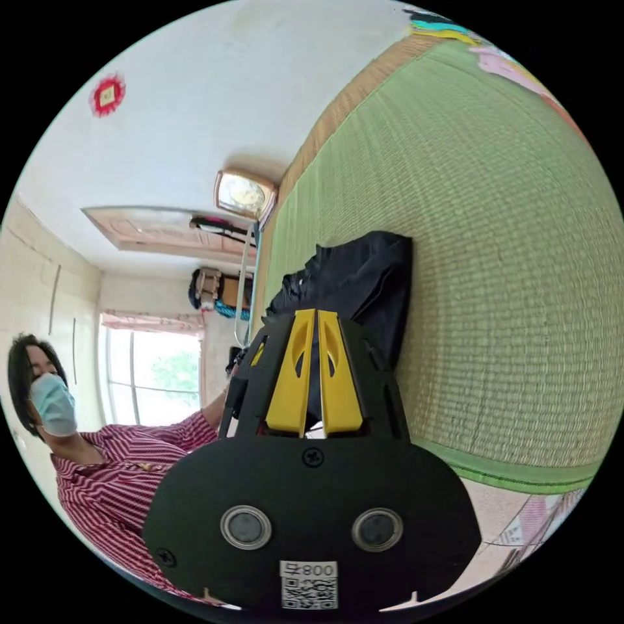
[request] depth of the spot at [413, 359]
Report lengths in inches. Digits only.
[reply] 8.4
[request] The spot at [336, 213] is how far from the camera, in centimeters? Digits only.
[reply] 41.7
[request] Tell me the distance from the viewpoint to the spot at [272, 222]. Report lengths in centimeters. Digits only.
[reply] 104.4
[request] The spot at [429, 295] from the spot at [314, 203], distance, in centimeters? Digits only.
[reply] 50.2
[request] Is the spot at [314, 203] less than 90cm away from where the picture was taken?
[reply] Yes
